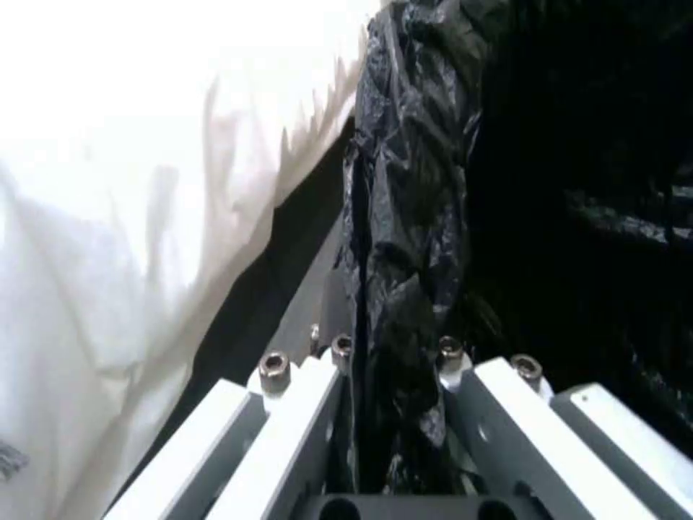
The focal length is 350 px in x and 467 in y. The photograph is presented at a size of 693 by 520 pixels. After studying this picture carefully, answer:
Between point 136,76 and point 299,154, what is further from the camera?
point 299,154

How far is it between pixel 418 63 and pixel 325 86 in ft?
1.404

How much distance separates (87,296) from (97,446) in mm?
86

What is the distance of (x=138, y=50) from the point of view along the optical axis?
0.291m

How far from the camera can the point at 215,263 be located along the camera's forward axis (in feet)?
1.125

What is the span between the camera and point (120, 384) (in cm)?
27.2

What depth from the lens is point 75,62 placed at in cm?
25.3

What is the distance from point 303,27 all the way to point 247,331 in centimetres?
32.2

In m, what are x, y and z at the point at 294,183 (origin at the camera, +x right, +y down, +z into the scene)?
(-0.075, -0.083, 0.487)

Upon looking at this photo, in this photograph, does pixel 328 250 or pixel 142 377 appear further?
pixel 328 250

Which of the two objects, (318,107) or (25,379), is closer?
(25,379)

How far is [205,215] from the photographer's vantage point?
327 mm

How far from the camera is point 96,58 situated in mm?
265

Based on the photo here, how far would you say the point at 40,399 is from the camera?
0.215 meters

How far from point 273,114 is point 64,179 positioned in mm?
216

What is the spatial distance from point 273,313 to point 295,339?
4.1 cm

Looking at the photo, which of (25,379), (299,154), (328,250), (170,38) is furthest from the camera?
(328,250)

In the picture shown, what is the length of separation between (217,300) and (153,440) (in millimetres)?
116

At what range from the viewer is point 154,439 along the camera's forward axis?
1.042ft

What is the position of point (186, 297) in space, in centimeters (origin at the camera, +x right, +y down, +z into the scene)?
(-14.5, 2.2, 31.4)

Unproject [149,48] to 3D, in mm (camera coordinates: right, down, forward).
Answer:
(-171, -138, 298)

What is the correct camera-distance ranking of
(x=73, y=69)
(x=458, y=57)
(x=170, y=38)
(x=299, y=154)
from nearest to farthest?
(x=458, y=57)
(x=73, y=69)
(x=170, y=38)
(x=299, y=154)

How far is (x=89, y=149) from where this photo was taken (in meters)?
0.248
